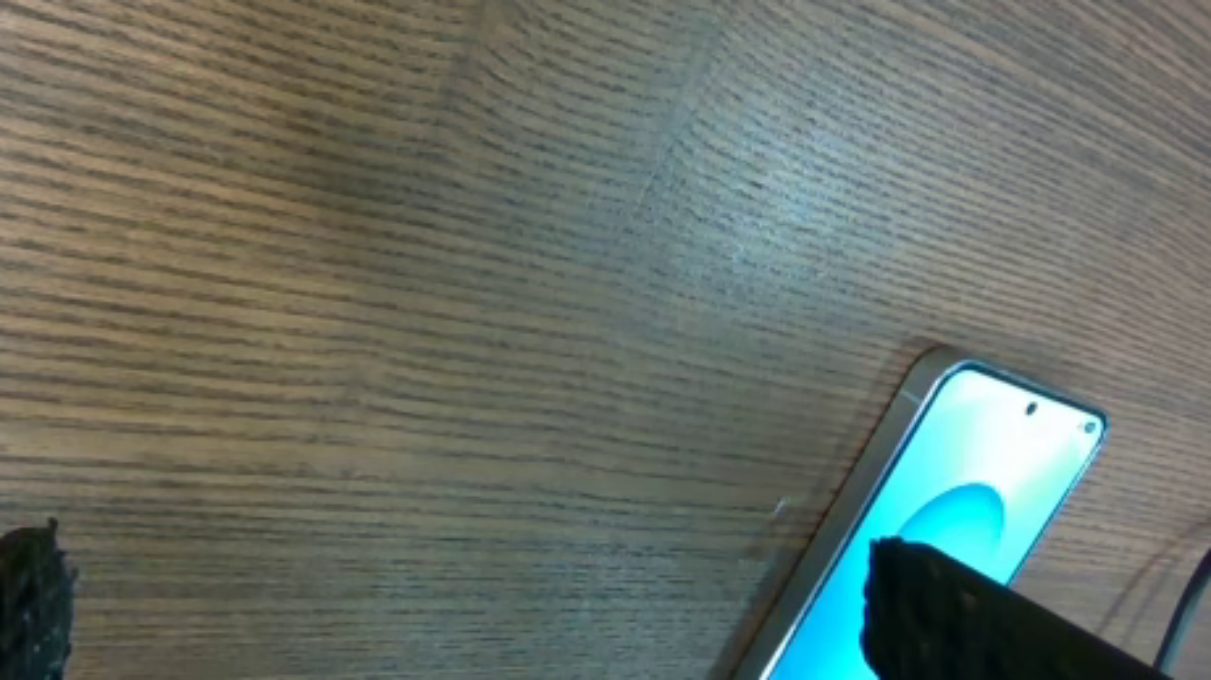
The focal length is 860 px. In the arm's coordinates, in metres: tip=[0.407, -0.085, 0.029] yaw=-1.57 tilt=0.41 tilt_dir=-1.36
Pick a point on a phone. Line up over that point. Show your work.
Phone: at (981, 455)
Where the gripper would land: (368, 401)
Error right in the image ~ 0.138 m
Error up in the image ~ -0.040 m
Image right, in the arm's axes = (cos(yaw), sin(yaw)) = (cos(-1.57), sin(-1.57)) = (0.001, -1.000)
Image up, in the arm's axes = (-sin(yaw), cos(yaw)) = (1.000, 0.001)
Move = error right * image right + error up * image up = 0.138 * (0.001, -1.000) + (-0.040) * (1.000, 0.001) = (-0.040, -0.138) m
New position = tip + move = (0.407, -0.085) + (-0.040, -0.138) = (0.367, -0.223) m
Length of the move = sqrt((-0.040)**2 + (-0.138)**2) = 0.144 m
Lined up before the move (within 0.02 m)? 0.144 >= 0.02, so no
